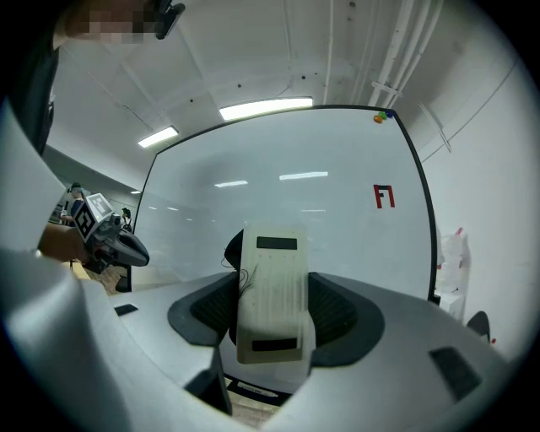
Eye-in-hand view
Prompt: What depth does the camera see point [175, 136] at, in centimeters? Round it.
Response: 211 cm

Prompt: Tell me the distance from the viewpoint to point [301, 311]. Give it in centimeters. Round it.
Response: 8 cm

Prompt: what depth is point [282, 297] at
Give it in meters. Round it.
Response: 0.08 m

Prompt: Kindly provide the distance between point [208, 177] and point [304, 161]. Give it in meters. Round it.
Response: 0.31 m

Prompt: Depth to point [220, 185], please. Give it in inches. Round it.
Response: 15 in

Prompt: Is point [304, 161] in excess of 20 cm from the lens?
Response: yes

